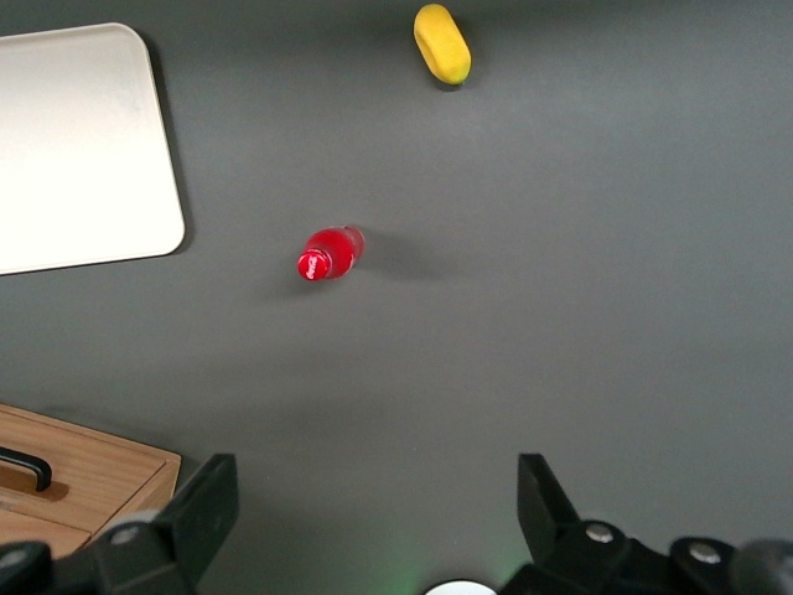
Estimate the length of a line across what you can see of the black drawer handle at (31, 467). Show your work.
Physical span: about 6.4 cm
Edges: (8, 449), (50, 483)
Span in the image = sqrt((50 - 8)^2 + (483 - 449)^2) = 54 px
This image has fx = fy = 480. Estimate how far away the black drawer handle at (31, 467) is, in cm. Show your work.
Depth = focal length * physical span / span in the image = 480 * 6.4 / 54 = 56.9 cm
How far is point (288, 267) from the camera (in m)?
0.609
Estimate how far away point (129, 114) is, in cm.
56.7
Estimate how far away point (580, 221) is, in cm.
59.6
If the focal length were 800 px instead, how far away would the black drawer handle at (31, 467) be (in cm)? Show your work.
Depth = focal length * physical span / span in the image = 800 * 6.4 / 54 = 94.8 cm
